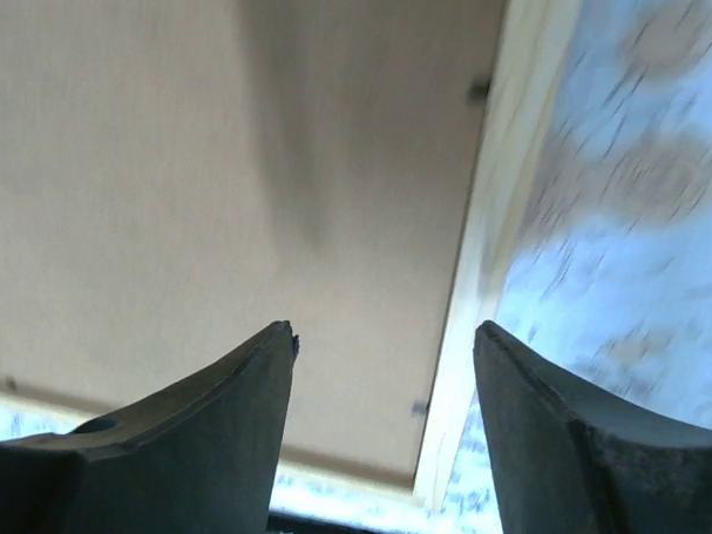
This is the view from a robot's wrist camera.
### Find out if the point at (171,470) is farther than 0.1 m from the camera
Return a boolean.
false

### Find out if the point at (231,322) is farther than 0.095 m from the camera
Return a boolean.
true

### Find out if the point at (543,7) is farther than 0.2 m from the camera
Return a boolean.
false

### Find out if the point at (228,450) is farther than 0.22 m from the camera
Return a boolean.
false

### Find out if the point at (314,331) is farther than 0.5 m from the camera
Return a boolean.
false

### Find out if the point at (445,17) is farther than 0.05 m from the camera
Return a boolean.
true

